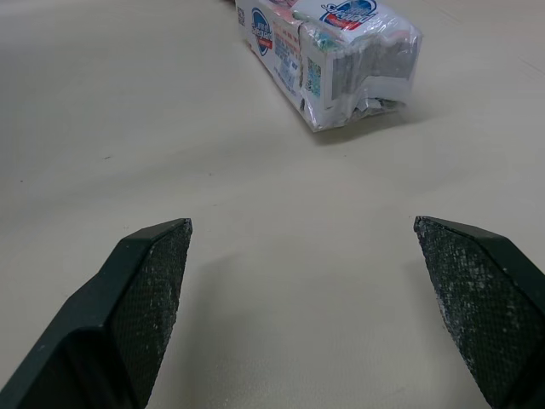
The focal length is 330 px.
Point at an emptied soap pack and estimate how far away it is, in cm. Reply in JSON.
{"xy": [341, 60], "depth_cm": 14.4}
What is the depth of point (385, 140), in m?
0.173
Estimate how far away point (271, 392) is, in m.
0.094
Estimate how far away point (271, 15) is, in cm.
17.9
